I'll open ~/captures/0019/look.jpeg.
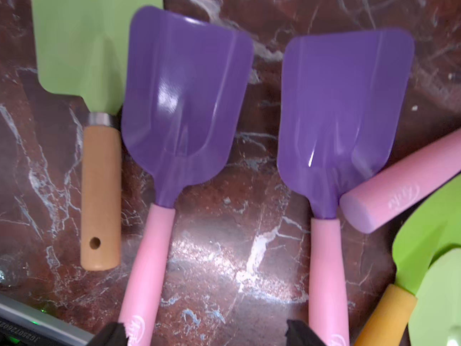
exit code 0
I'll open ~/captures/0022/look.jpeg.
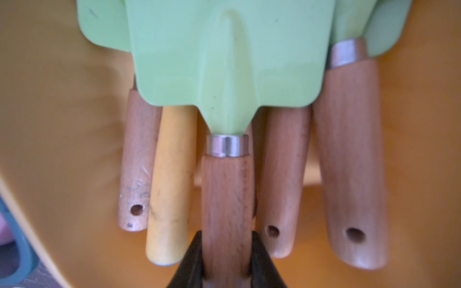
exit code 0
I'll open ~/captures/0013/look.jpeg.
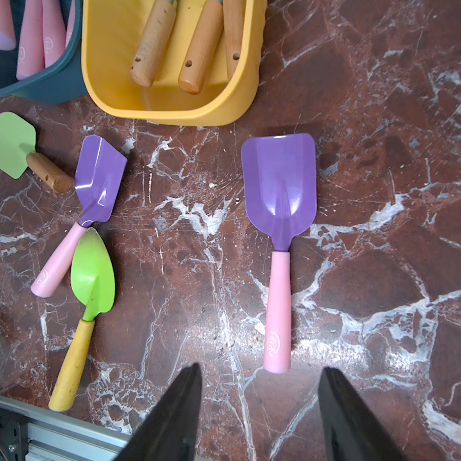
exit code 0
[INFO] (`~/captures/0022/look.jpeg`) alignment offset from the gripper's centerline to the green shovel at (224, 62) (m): left 0.001, up 0.086
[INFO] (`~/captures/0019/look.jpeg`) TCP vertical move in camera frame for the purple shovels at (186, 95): up
